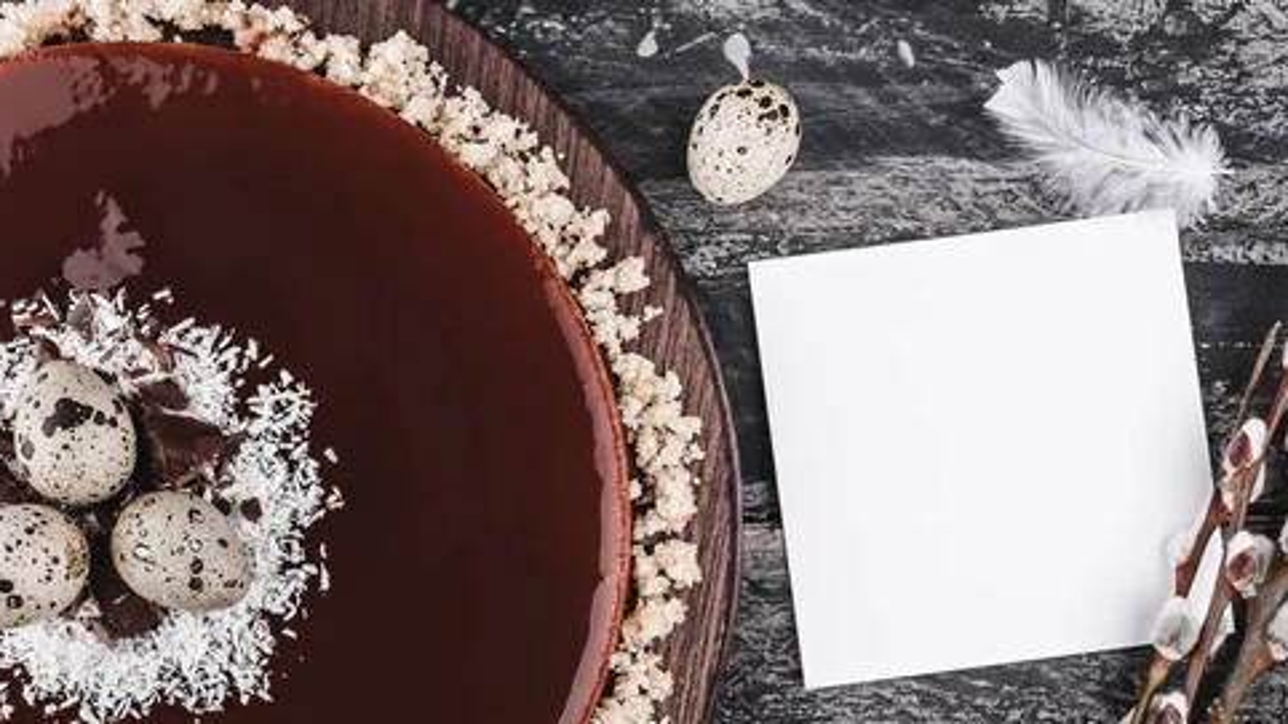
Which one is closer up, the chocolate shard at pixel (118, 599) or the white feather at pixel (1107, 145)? The chocolate shard.
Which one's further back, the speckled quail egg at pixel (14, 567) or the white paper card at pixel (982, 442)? The white paper card.
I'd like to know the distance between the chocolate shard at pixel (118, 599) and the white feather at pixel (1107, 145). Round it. 28 centimetres.
